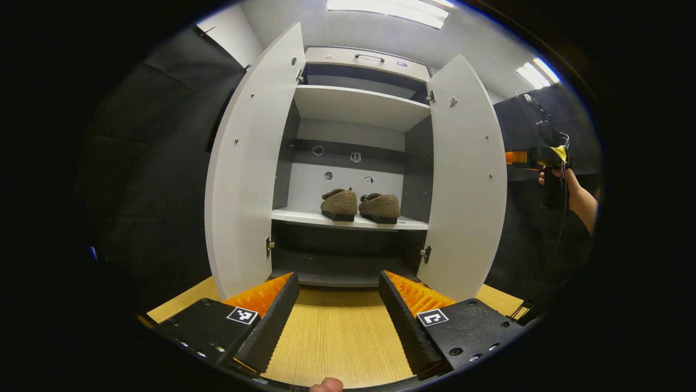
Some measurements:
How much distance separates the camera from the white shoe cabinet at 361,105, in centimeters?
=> Approximately 52.6 centimeters
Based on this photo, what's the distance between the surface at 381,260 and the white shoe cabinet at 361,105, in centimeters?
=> Approximately 63.0 centimeters
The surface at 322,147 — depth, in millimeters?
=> Approximately 685 millimeters
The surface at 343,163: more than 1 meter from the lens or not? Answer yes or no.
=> No
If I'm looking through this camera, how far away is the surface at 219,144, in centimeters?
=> Approximately 15.8 centimeters
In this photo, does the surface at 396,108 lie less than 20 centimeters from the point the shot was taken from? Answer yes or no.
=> No
